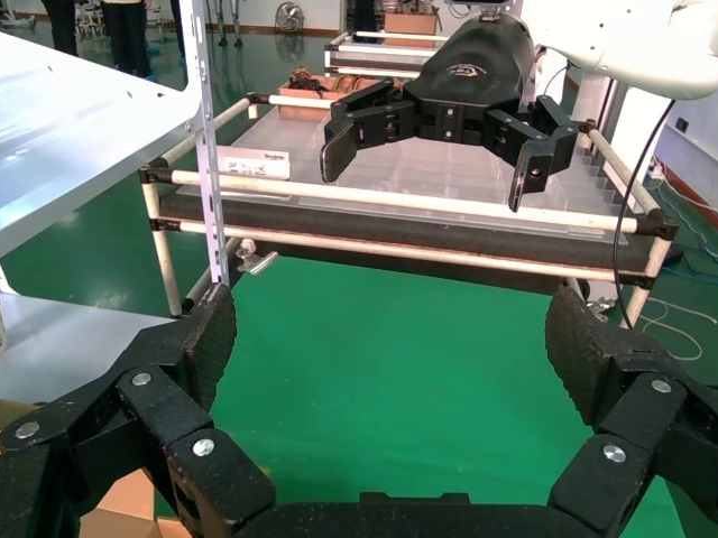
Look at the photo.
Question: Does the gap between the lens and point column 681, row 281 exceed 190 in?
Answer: No.

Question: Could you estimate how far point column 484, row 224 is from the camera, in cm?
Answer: 104.2 cm, roughly.

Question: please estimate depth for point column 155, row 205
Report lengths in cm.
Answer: About 112.3 cm from the camera.

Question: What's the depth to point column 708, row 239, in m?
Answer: Roughly 2.730 m from the viewpoint.

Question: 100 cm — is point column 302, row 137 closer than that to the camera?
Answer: No.

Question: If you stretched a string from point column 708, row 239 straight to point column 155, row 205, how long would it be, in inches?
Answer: Roughly 115.6 in in a straight line.

